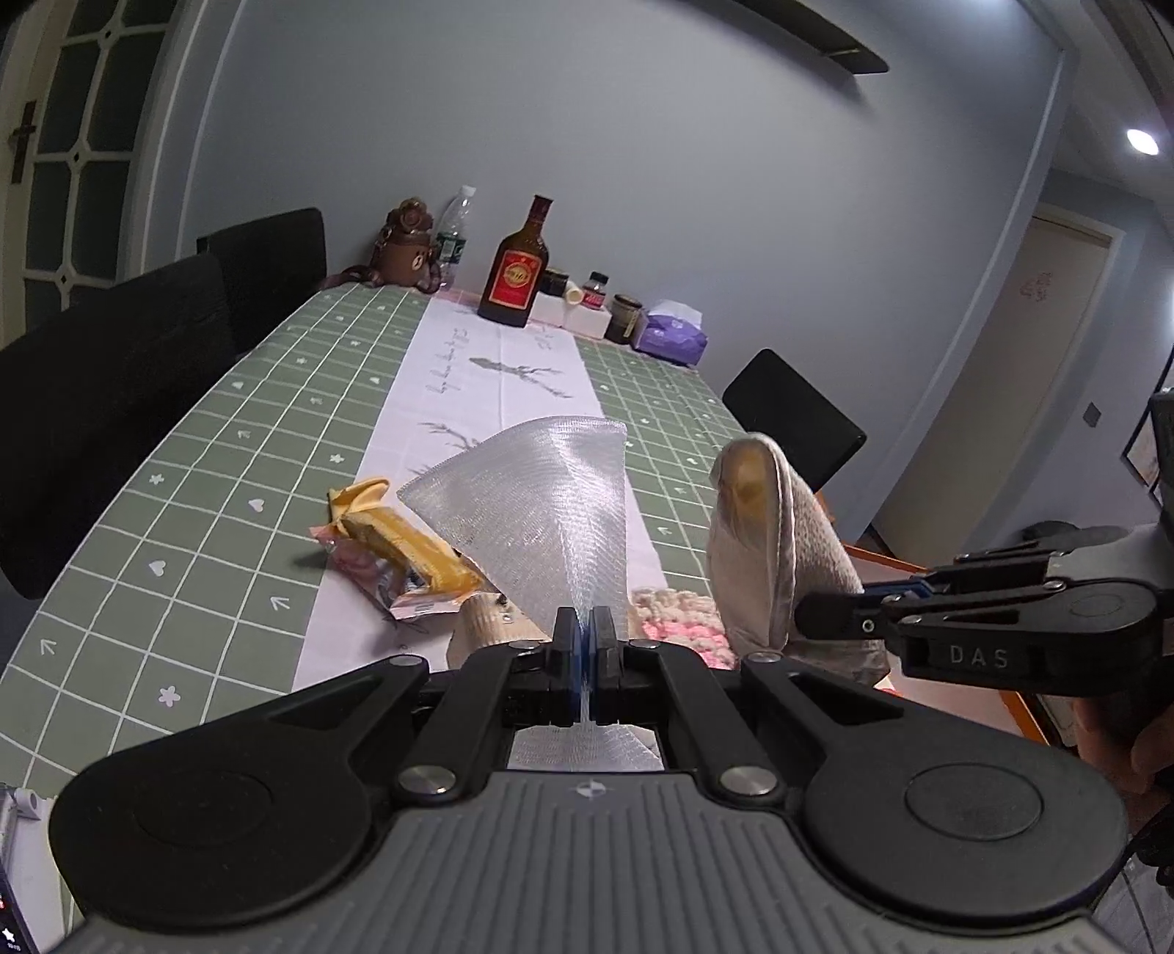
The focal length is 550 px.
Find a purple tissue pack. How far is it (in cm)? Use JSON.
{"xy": [670, 339], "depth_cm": 114.2}
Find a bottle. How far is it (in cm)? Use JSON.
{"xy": [507, 299], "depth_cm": 96.3}
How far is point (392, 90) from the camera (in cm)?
82.9
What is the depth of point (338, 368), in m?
0.617
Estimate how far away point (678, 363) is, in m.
1.186
